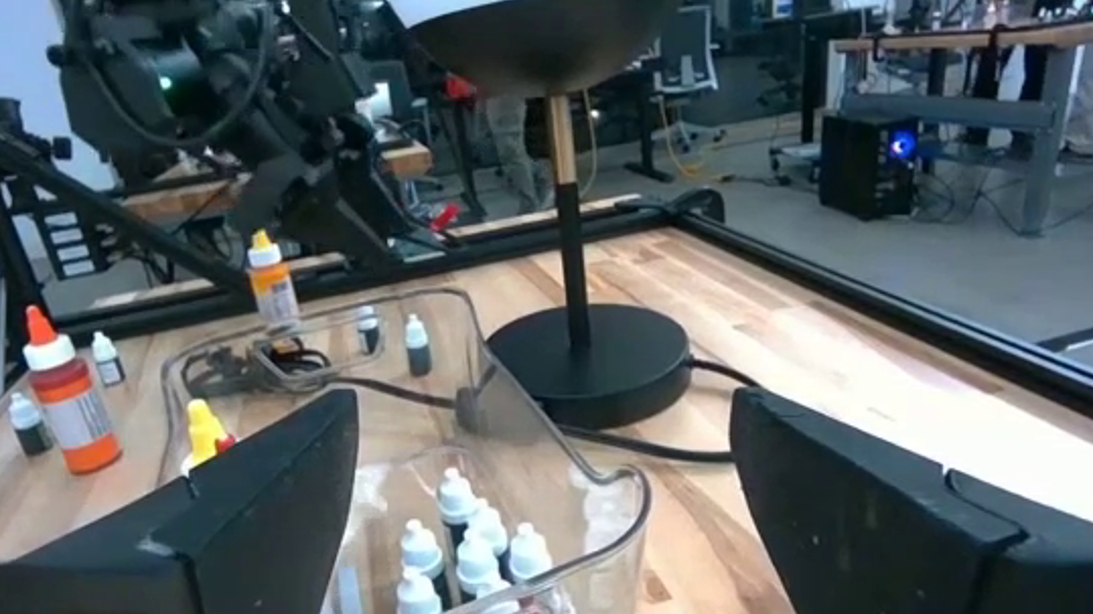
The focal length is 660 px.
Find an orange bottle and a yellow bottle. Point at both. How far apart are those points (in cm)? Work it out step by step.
Orange bottle: pixel (65, 390), depth ≈ 43.9 cm
Yellow bottle: pixel (268, 272), depth ≈ 59.4 cm
Difference across the image ≈ 12.2 cm
Depth difference = 59.4 - 43.9 = 15.5 cm
Distance = √(difference across the image² + depth difference²) = √(12.2² + 15.5²) = 19.7 cm
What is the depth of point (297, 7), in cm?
45.0
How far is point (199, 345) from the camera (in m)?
0.64
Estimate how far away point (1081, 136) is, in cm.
332.8
